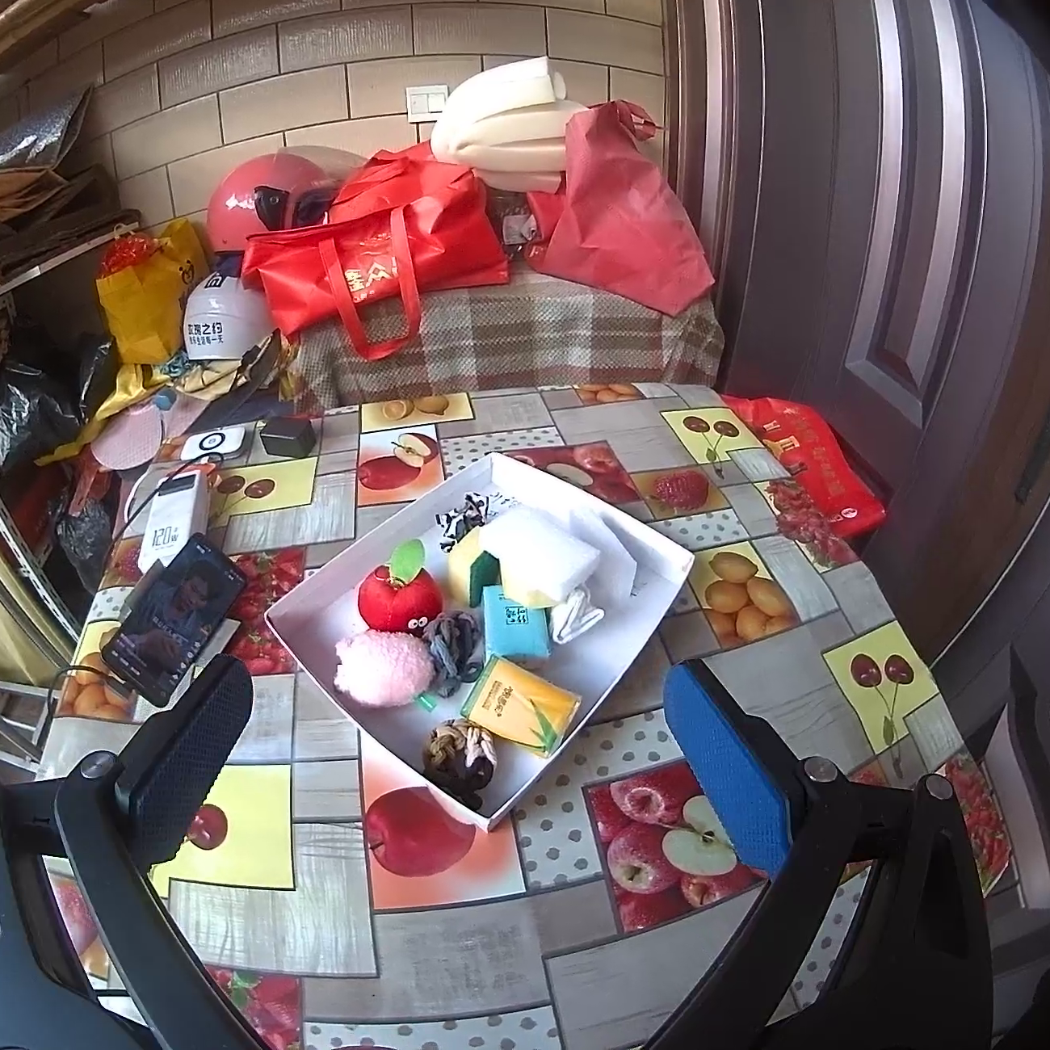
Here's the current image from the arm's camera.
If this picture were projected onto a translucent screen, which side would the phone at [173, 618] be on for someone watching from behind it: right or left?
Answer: right
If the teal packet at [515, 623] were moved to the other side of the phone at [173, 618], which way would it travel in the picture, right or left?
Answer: left
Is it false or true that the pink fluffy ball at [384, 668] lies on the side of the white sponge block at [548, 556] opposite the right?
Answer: true
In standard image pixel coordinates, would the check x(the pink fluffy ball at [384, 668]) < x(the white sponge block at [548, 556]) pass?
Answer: yes
